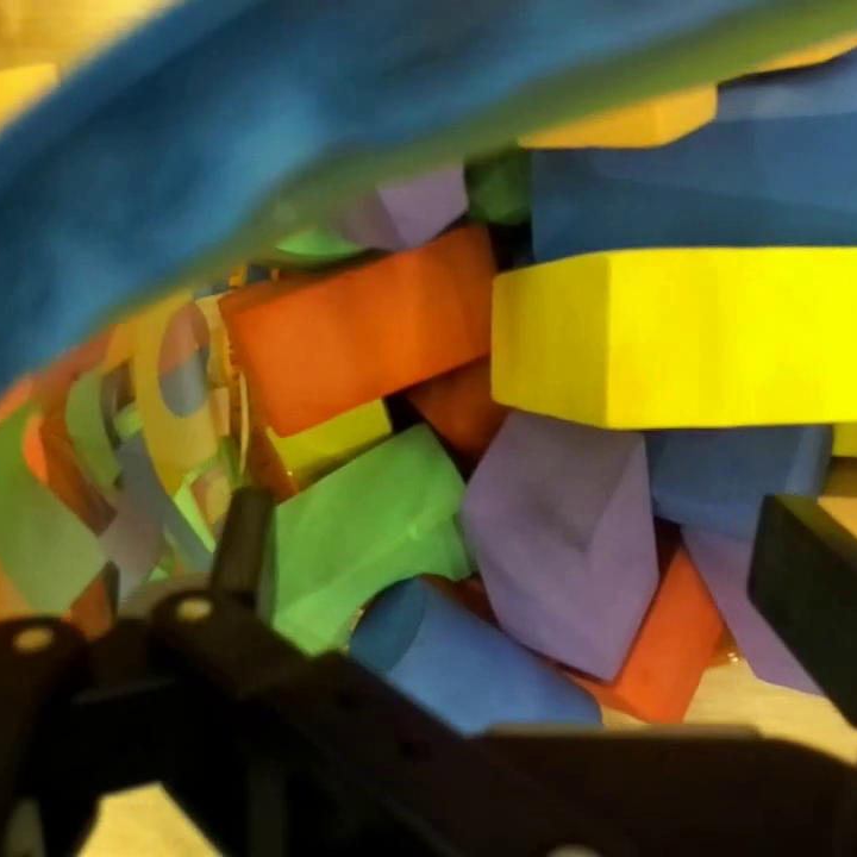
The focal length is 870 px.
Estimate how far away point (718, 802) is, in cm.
8.5
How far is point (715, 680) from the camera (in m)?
0.372
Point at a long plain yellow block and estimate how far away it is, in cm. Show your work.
Location: (783, 341)
Edges: (804, 248), (805, 424)
Size in pixels = sqrt((805 - 804)^2 + (424 - 248)^2) = 176 px
Real size ≈ 3.7 cm
Distance = focal length * real size / size in pixels = 870 * 3.7 / 176 = 18.3 cm
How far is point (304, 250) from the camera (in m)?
0.232
